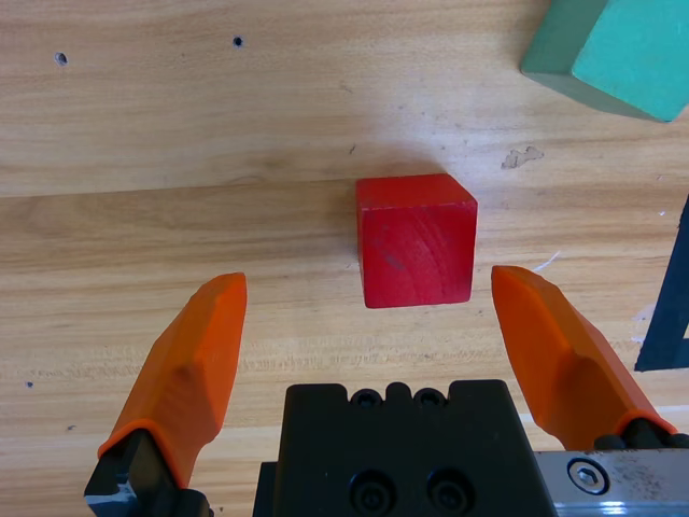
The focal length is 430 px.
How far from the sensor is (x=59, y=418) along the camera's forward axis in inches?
9.23

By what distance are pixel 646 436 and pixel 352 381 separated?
0.525 ft

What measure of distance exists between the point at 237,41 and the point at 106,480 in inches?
5.80

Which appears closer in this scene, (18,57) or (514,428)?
(514,428)

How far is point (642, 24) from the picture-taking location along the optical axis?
12.1 cm

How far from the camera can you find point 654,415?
8.2cm

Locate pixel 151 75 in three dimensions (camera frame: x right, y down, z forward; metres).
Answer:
(-0.074, -0.072, 0.162)

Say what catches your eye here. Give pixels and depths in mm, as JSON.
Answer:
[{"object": "red cube", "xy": [416, 239], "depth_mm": 146}]

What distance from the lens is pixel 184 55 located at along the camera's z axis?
0.520ft

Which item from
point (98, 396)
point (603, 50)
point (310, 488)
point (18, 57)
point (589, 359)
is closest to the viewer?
point (310, 488)

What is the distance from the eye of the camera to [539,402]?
10.9 cm

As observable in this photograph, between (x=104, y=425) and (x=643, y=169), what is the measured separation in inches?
11.85

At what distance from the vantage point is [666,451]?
0.072 metres

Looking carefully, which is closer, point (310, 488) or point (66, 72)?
point (310, 488)

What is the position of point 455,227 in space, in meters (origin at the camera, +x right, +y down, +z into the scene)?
(0.038, -0.012, 0.144)

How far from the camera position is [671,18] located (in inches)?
4.74

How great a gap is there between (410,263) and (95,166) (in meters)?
0.136

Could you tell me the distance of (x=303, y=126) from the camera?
17.1cm
